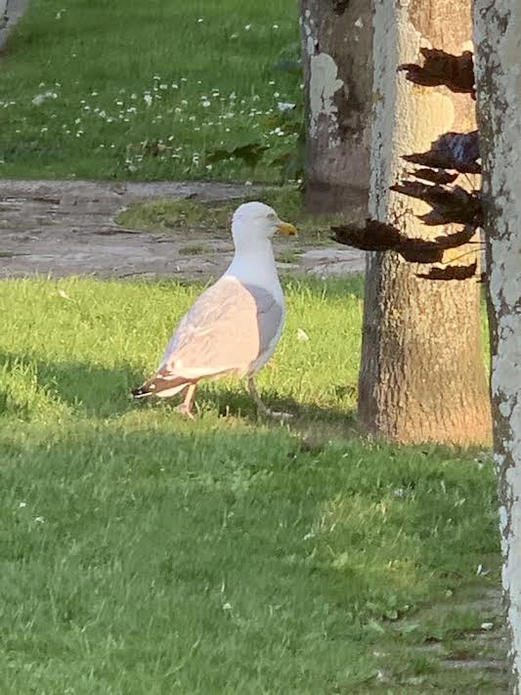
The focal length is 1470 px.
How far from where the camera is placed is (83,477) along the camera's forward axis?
4973 mm

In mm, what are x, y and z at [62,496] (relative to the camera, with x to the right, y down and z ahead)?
(-642, 481, 4770)

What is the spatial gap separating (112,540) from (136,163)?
1059 cm

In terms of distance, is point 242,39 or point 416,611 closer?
point 416,611

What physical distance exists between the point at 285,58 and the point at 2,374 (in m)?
9.87

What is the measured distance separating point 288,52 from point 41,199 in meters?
4.38

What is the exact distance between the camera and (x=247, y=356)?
5.96 meters

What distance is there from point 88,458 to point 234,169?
30.8 ft

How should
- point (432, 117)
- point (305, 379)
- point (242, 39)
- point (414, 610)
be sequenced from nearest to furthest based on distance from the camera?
point (414, 610), point (432, 117), point (305, 379), point (242, 39)

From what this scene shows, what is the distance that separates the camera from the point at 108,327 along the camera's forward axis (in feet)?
24.8

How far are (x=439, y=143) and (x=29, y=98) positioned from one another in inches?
595

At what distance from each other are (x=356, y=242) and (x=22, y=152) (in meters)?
12.7

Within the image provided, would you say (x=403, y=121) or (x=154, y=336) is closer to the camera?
(x=403, y=121)

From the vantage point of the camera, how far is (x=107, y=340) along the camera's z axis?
7270 mm

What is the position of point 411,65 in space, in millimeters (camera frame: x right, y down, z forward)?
(296, -553, 2893)

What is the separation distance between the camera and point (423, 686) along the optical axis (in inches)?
139

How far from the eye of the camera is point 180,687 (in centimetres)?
345

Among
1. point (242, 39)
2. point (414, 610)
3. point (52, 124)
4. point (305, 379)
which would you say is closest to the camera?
point (414, 610)

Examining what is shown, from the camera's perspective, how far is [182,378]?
18.9ft

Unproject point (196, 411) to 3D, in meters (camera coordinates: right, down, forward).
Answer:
(-0.26, 0.26, 6.10)

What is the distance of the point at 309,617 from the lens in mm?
3891

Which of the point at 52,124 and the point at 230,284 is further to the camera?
the point at 52,124

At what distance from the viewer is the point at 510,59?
8.92 feet
